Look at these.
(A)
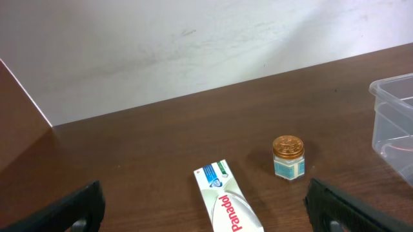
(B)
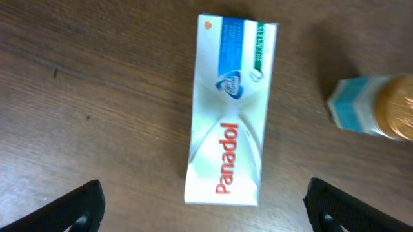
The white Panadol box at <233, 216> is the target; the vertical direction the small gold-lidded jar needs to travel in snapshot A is down.
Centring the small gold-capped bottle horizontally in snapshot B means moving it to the left.
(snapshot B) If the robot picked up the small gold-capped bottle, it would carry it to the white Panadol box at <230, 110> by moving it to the left in the frame.
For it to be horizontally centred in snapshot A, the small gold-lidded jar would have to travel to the left.
